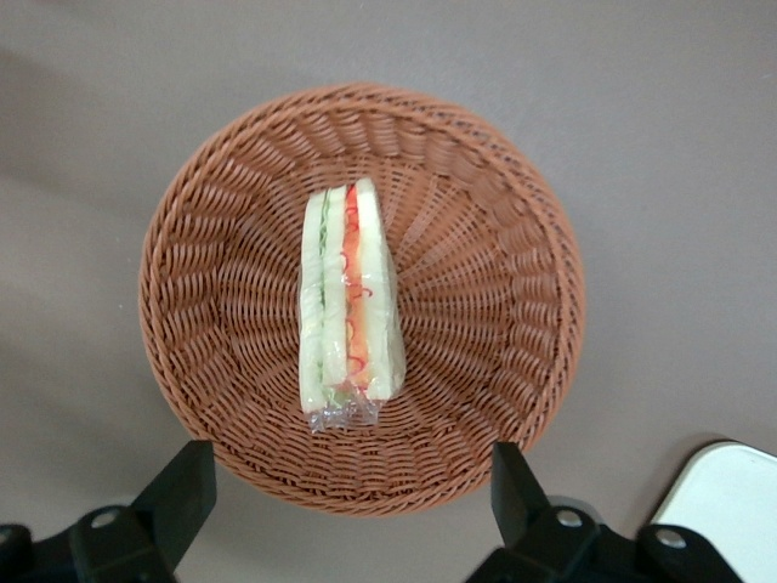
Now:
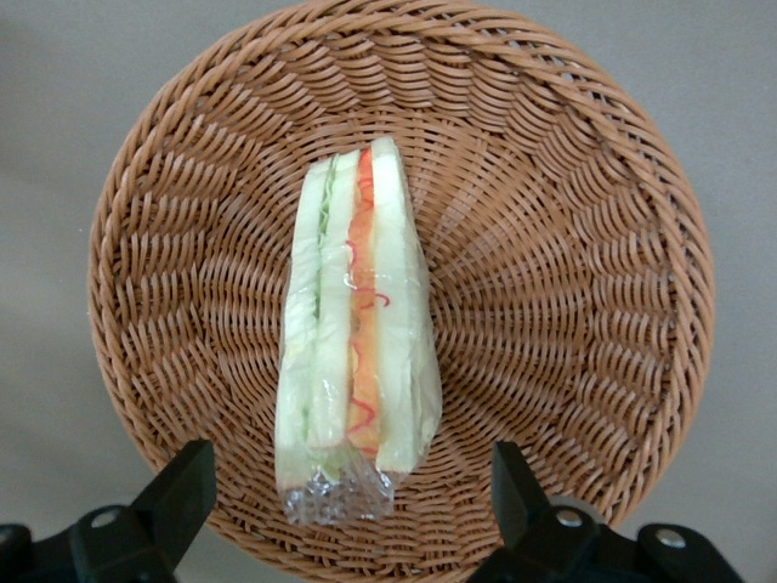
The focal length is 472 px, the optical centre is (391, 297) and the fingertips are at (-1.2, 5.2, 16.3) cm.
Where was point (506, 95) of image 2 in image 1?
[449, 153]
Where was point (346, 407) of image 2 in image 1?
[346, 361]
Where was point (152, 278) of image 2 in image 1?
[185, 278]
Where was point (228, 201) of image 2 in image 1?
[243, 219]
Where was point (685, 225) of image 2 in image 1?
[565, 245]
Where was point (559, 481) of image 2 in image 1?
[489, 425]
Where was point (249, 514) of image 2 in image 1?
[258, 458]
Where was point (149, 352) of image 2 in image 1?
[182, 335]
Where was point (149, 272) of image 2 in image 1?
[184, 273]
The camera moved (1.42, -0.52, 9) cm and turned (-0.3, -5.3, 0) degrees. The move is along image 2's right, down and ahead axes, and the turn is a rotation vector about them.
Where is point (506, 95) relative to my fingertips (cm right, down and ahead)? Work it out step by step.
Same point in image 1: (449, 153)
Lens distortion: small
With the camera's turn undone = (449, 153) rotated by (0.3, 5.3, 0) degrees = (494, 148)
Disparity in y = 148 - 95 = 53 px
Pixels from centre = 148 - 297 = -149 px
Depth = (focal length · move down - pixels from centre · move ahead) / disparity = (472 · (-0.52) - (-149) · 9) / 53 = (-245.44 - (-1341)) / 53 = 1095.56 / 53 = 20.7 cm
Right of the camera = (x - centre x) · depth / focal length = (506 - 391) · 20.7 / 472 = 5.0 cm
Down from the camera = (y - centre y) · depth / focal length = (95 - 297) · 20.7 / 472 = -8.9 cm
From the fingertips = (right, down, depth) - fingertips = (5.0, -8.9, 20.7) - (-1.2, 5.2, 16.3) = (6.2, -14.1, 4.4) cm
Between the fingers? no
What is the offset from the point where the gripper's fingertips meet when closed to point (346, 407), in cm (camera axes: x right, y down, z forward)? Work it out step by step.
Same point in image 1: (346, 361)
Lens distortion: small
With the camera's turn undone = (346, 361) rotated by (0.3, 5.3, 0) degrees = (390, 358)
Disparity in y = 358 - 407 = -49 px
Pixels from centre = 358 - 297 = 61 px
Depth = (focal length · move down - pixels from centre · move ahead) / disparity = (472 · (-0.52) - 61 · 9) / (-49) = (-245.44 - 549) / (-49) = -794.44 / (-49) = 16.2 cm
Right of the camera = (x - centre x) · depth / focal length = (346 - 391) · 16.2 / 472 = -1.5 cm
Down from the camera = (y - centre y) · depth / focal length = (407 - 297) · 16.2 / 472 = 3.8 cm
From the fingertips = (right, down, depth) - fingertips = (-1.5, 3.8, 16.2) - (-1.2, 5.2, 16.3) = (-0.3, -1.4, -0.1) cm
Between the fingers? maybe
